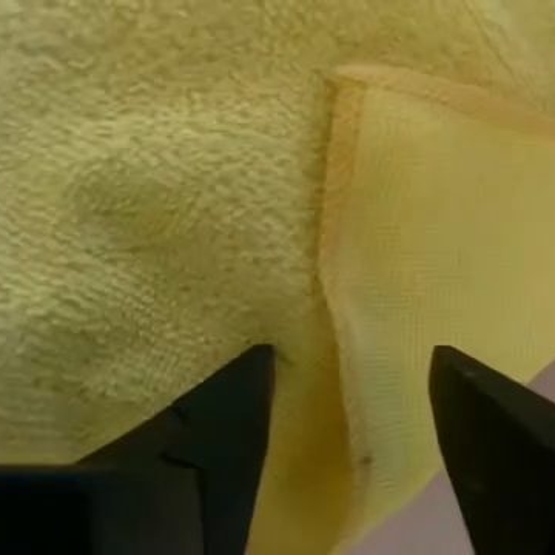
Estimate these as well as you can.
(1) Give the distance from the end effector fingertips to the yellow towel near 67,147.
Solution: approx. 2.8 inches
